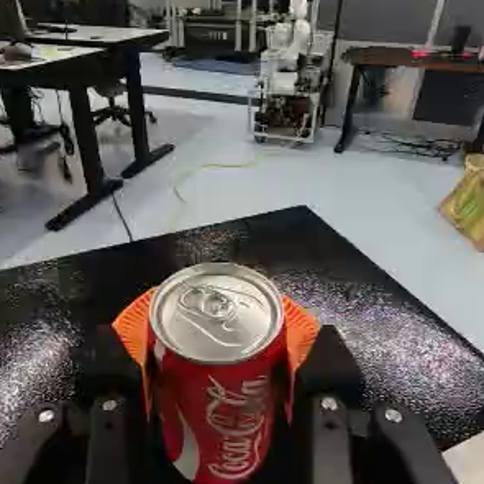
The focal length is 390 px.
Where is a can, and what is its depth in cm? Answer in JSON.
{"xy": [219, 320], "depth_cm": 15.8}
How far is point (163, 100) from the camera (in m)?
4.026
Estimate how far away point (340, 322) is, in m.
0.375
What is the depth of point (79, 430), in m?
0.123
